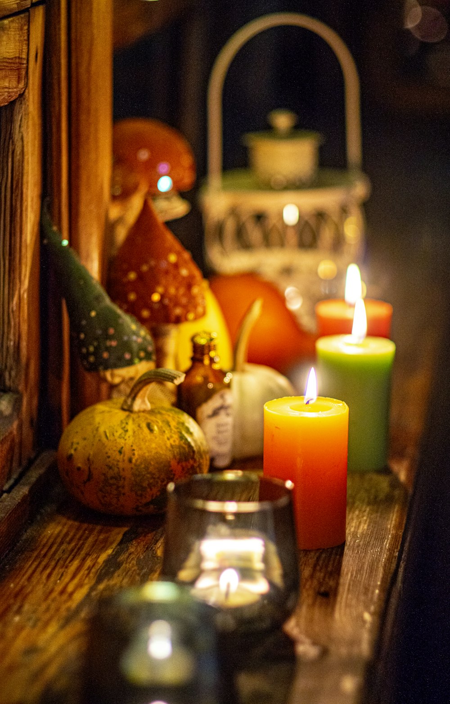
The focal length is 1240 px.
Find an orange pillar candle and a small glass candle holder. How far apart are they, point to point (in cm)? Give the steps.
Orange pillar candle: pixel (311, 462), depth ≈ 84.1 cm
Small glass candle holder: pixel (234, 548), depth ≈ 72.8 cm
Difference across the image ≈ 6.7 cm
Depth difference = 84.1 - 72.8 = 11.3 cm
Straight-line distance = √(difference across the image² + depth difference²) = √(6.7² + 11.3²) = 13.1 cm
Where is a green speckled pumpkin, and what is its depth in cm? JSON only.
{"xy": [129, 453], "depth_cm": 86.8}
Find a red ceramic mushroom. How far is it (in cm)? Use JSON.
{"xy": [156, 282], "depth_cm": 96.5}
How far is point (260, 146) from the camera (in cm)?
146.5
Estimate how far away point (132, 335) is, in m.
0.918
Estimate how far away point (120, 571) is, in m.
0.823
